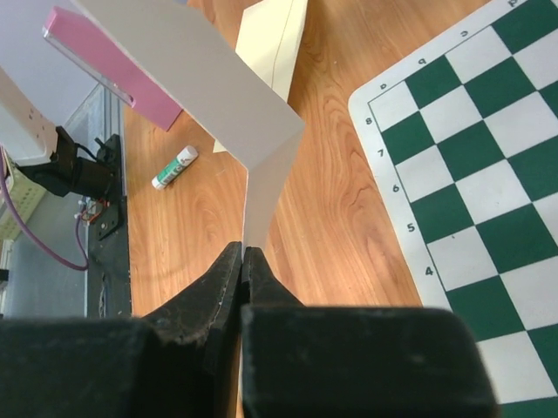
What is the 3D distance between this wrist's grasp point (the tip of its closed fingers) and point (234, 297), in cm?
5.6

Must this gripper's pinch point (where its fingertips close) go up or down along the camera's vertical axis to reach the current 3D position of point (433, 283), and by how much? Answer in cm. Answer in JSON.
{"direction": "down", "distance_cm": 3.8}

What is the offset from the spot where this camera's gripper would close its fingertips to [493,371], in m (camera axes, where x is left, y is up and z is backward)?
(-0.152, -0.088, -0.098)

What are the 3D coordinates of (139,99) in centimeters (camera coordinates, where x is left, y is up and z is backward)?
(20.5, 16.0, -53.4)

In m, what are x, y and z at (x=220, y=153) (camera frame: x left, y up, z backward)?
(0.077, 0.072, -0.486)

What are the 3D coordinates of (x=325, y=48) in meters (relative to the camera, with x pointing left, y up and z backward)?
(-0.051, 0.178, -0.415)

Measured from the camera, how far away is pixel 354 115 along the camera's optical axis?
1.204 ft

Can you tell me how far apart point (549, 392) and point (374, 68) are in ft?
0.951

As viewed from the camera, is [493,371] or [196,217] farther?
[196,217]

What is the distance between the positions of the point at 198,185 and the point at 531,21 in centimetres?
38.0

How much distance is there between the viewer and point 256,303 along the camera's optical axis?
88 millimetres

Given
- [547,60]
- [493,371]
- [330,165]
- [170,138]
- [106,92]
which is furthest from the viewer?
[106,92]

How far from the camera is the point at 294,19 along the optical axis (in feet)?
1.509

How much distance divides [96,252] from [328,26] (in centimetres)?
50.1

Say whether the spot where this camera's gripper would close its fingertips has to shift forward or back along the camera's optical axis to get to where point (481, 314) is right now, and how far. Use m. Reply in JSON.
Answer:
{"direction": "forward", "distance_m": 0.110}

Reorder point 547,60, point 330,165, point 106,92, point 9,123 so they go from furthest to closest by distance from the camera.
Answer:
point 106,92, point 9,123, point 330,165, point 547,60

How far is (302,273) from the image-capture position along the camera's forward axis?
35.8cm

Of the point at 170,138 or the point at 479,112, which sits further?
the point at 170,138

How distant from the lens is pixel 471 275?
10.59 inches

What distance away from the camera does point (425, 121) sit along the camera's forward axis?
1.050 feet

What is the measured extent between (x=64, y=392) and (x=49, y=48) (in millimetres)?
900

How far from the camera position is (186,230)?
488 millimetres

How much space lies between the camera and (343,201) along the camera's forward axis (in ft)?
1.149

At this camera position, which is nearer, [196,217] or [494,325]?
[494,325]

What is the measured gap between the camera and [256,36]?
1.639 ft

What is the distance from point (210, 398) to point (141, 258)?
1.682 ft

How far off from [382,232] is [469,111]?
0.381ft
